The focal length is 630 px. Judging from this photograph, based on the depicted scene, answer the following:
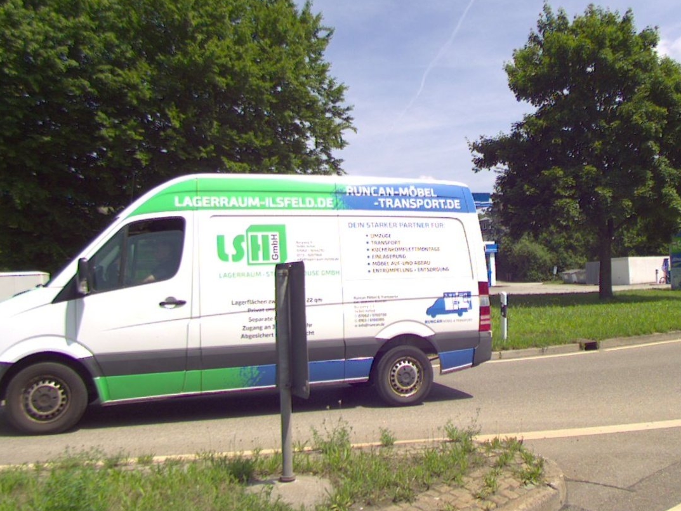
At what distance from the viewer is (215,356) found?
656 centimetres

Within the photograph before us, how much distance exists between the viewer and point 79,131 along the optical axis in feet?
58.3

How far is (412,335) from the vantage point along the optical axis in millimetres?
7514

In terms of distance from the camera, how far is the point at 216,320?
6545 millimetres

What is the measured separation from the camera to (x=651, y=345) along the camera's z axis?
12.3m

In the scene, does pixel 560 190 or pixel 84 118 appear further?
pixel 560 190

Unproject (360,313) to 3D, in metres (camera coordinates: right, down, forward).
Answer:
(0.24, 0.62, 7.08)

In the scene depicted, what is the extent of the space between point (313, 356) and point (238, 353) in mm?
790

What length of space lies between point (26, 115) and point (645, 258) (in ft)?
165

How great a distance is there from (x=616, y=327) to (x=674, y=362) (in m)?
3.10

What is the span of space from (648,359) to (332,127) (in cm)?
1239

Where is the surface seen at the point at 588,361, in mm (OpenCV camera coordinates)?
(4285, 1760, 10513)

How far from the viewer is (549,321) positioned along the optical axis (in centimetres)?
1509

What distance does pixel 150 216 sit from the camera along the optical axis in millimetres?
6664

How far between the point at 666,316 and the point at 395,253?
431 inches

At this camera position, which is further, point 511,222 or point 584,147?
point 511,222

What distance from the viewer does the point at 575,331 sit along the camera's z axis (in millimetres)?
13985

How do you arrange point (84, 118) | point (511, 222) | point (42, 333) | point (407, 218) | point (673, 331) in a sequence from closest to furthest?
point (42, 333) < point (407, 218) < point (673, 331) < point (84, 118) < point (511, 222)

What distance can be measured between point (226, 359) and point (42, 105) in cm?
1474

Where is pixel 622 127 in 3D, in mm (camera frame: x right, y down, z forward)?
(10218, -4466, 22044)

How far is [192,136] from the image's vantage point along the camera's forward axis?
1809cm

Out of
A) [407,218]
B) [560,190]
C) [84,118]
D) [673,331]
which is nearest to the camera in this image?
[407,218]
